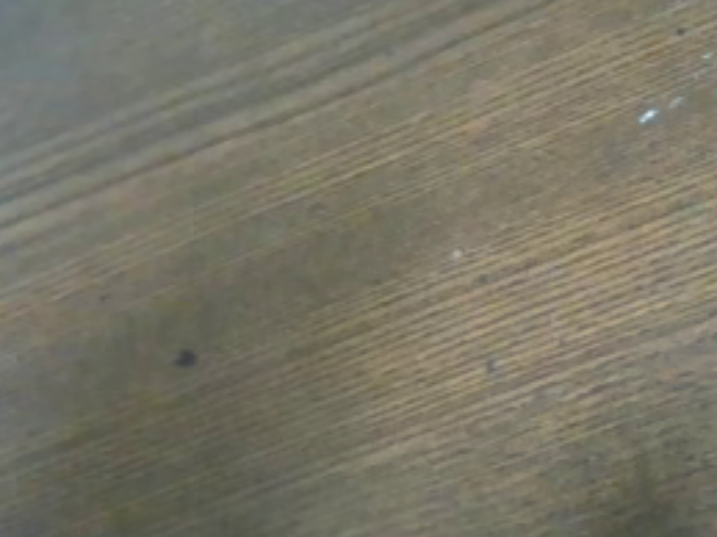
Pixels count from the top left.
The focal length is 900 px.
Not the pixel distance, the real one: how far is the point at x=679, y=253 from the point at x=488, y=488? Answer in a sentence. They're about 6.6 centimeters apart.
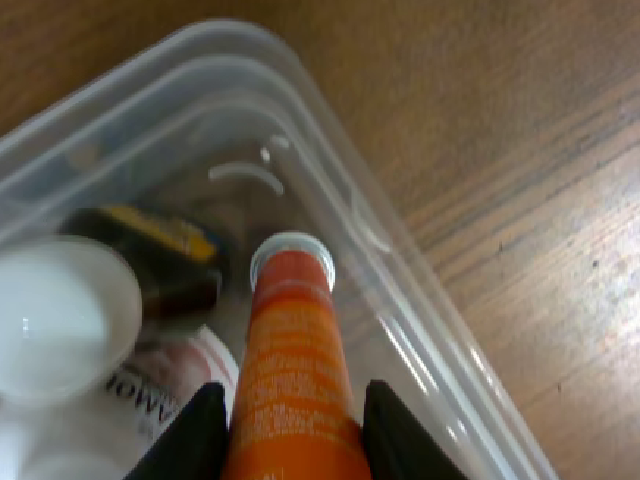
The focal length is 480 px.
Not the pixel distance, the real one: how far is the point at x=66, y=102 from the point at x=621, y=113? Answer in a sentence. They're about 23.7 centimeters apart.
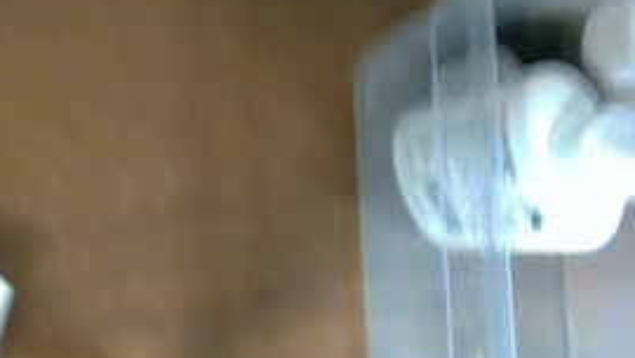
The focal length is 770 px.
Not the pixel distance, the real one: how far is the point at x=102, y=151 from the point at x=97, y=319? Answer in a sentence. They're about 6.8 centimeters apart.
